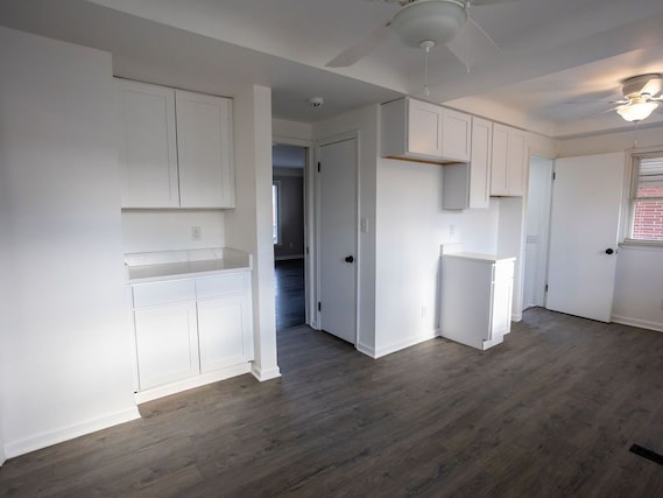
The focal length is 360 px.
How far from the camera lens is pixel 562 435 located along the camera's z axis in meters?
2.21

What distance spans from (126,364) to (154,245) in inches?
39.1

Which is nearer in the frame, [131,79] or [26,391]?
[26,391]

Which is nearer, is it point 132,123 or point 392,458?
point 392,458

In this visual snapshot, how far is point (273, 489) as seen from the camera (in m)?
1.84

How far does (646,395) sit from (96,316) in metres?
3.90

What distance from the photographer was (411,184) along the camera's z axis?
3.48 meters

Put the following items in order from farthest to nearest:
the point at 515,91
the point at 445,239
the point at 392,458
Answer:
the point at 445,239, the point at 515,91, the point at 392,458

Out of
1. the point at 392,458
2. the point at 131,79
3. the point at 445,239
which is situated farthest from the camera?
the point at 445,239

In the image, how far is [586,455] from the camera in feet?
6.67

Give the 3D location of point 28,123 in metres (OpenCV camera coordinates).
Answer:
(-1.66, -0.69, 2.05)

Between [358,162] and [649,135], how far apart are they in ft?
11.3

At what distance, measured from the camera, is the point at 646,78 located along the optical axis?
2.77 meters

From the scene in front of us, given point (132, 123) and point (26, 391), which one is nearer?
point (26, 391)

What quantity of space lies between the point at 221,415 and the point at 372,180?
2.21 m

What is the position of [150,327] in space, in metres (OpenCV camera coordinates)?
(-1.26, 0.55, 2.60)

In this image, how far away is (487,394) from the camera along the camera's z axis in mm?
2693

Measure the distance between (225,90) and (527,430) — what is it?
3.21 metres

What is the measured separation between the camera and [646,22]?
1.73 meters

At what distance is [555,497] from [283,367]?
211cm

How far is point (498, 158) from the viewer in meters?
3.80

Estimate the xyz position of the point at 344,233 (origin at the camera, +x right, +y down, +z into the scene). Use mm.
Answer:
(134, -153, 3652)

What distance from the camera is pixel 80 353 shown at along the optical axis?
89.7 inches
